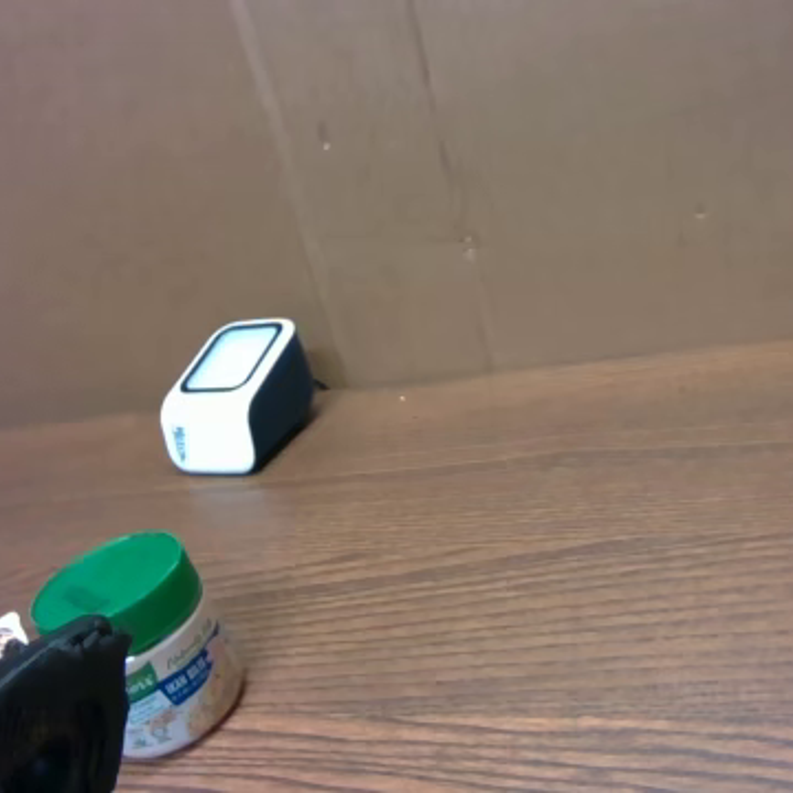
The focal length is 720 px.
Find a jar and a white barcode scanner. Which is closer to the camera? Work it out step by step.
Jar: at (133, 582), depth ≈ 31.3 cm
White barcode scanner: at (234, 410), depth ≈ 55.2 cm
Compare the depths: 31.3 < 55.2
Closer: jar
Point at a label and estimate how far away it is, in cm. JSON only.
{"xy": [186, 675], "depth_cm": 31.9}
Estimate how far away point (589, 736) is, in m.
0.30
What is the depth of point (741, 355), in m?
0.58
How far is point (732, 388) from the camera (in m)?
0.54
